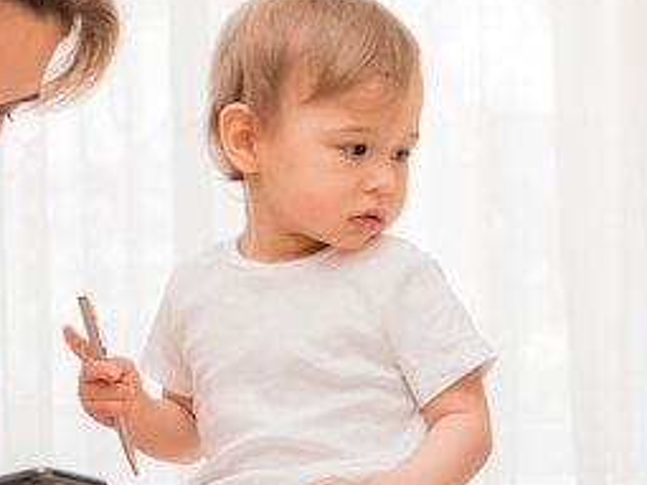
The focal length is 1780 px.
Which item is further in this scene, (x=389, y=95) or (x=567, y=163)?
(x=567, y=163)

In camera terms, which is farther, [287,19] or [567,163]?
[567,163]

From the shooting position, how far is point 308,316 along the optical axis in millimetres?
1434

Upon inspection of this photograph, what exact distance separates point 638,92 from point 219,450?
1242 millimetres

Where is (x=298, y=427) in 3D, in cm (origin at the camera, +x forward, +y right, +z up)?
(139, -2, -15)

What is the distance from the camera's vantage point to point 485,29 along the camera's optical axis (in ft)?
8.40

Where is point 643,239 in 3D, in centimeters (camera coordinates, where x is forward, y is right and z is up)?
(249, 45, 0)

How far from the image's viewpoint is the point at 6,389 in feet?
8.50

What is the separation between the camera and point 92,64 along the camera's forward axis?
147 cm

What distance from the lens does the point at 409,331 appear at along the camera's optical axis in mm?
1421

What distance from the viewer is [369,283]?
144 centimetres

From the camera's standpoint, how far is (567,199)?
8.24ft

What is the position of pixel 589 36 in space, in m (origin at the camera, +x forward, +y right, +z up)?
(2.53, 0.38, 0.29)

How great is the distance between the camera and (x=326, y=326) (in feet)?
4.68

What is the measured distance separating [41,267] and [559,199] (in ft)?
2.48

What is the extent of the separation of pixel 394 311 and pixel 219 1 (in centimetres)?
126

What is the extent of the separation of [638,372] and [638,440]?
10 cm

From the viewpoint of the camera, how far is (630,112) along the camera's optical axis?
2504 mm

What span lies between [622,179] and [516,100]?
189mm

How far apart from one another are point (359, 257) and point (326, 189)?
66 mm

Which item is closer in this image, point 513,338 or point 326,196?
point 326,196
